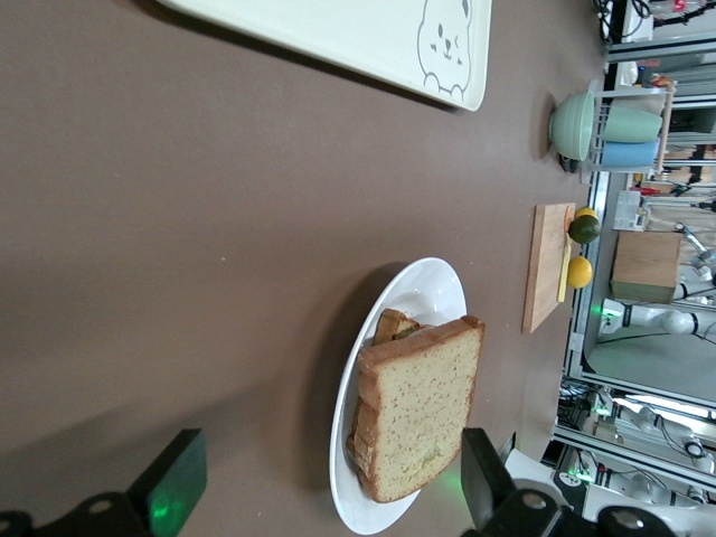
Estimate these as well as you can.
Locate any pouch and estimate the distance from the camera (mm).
No pouch in view, so I can't say.
Distance from the spot at pixel (x=120, y=197) to the spot at pixel (x=286, y=283)? Reply in plain English.
A string stretched from the spot at pixel (x=286, y=283) to the spot at pixel (x=120, y=197) would measure 108 millimetres.
